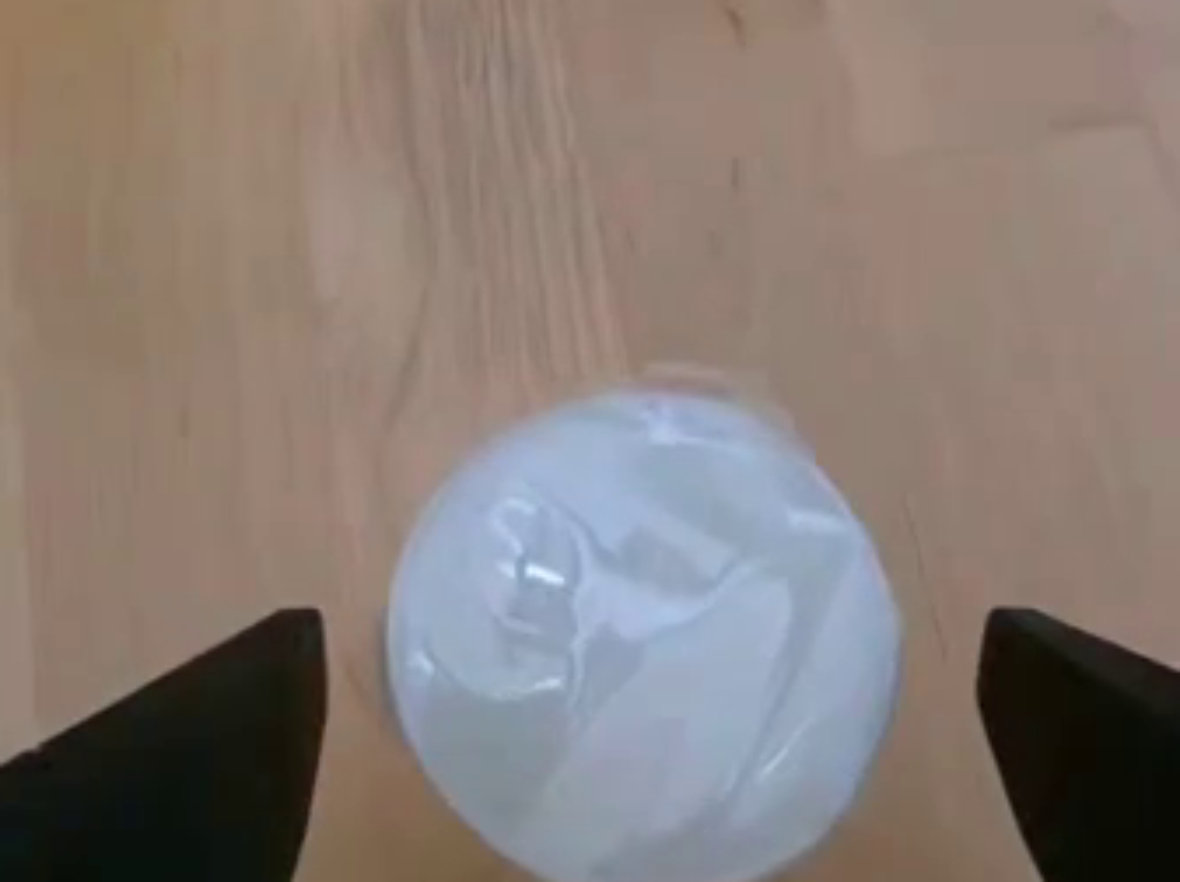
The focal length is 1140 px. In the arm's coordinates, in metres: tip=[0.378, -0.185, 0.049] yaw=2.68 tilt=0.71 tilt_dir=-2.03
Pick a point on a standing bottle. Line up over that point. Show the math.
Standing bottle: at (646, 645)
Where the gripper would land: (650, 648)
Gap right in the image ≈ -0.002 m
Gap up in the image ≈ -0.001 m
Image right, in the arm's axes = (cos(yaw), sin(yaw)) = (cos(2.68), sin(2.68)) = (-0.895, 0.445)
Image up, in the arm's axes = (-sin(yaw), cos(yaw)) = (-0.445, -0.895)
Move = gap right × image right + gap up × image up = -0.002 × (-0.895, 0.445) + (-0.001) × (-0.445, -0.895) = (0.002, 0.000) m
Goal = tip + move = (0.378, -0.185) + (0.002, 0.000) = (0.380, -0.185) m
Length of the move = √(0.002² + 0.000²) = 0.002 m
Lined up already (within 0.02 m)? 0.002 < 0.02, so yes
